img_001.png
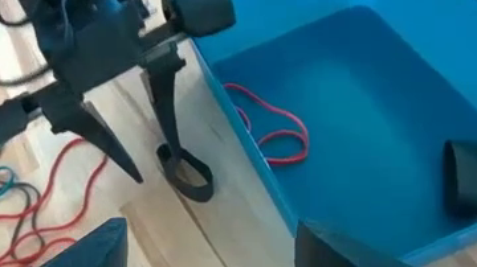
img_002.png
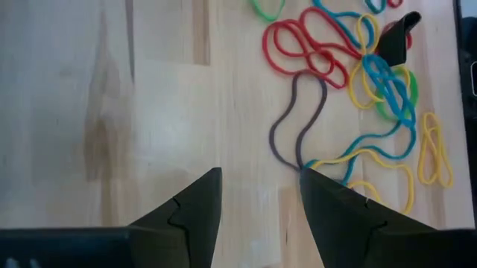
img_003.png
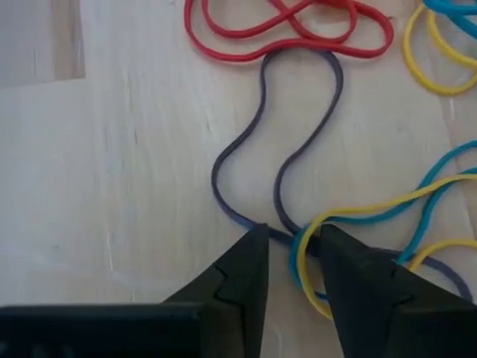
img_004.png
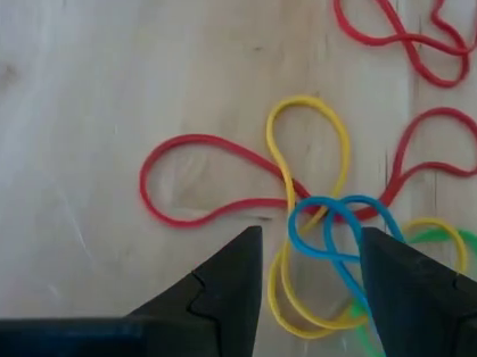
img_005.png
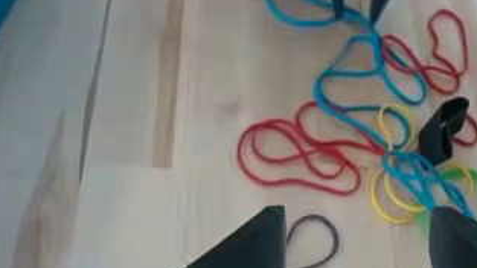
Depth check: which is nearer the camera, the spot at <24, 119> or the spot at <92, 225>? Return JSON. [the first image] {"result": "spot at <24, 119>"}
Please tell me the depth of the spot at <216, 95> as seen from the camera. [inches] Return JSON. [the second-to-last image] {"result_in": 5.2}
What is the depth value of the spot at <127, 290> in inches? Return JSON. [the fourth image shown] {"result_in": 4.4}
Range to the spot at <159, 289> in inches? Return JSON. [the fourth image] {"result_in": 4.4}
